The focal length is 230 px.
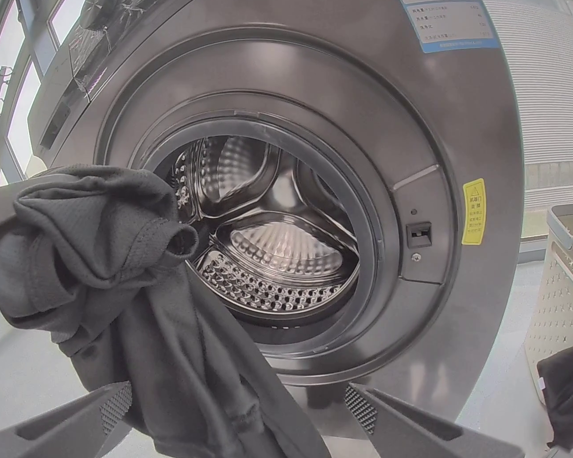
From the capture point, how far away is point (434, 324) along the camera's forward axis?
22.0cm

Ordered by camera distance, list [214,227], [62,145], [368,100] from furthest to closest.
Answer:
1. [214,227]
2. [62,145]
3. [368,100]

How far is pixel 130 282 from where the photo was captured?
79mm

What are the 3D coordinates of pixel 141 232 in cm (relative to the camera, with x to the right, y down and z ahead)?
(-5.6, 0.0, 7.9)

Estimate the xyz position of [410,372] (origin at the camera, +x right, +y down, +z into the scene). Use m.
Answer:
(0.172, 0.176, 0.254)

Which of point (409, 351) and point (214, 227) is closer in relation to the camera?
point (409, 351)

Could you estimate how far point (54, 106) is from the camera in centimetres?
20.3

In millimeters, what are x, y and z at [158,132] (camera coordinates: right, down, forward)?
(-130, -110, 217)

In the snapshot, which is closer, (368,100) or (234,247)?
(368,100)

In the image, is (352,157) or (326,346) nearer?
(352,157)

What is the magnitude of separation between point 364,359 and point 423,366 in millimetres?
77

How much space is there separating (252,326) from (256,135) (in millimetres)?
302

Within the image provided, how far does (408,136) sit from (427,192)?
0.047 m

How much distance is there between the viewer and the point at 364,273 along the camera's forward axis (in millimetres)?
225

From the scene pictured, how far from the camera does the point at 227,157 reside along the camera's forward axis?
53.1cm

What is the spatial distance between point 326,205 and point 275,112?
0.339 metres

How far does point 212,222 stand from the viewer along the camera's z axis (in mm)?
607

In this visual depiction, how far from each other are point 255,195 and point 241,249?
16.4cm

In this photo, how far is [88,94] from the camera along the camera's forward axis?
0.196 m

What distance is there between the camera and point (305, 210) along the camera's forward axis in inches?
20.59

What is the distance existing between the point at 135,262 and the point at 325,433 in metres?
0.540

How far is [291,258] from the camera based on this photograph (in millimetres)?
586

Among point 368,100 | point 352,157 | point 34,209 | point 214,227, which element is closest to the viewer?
point 34,209
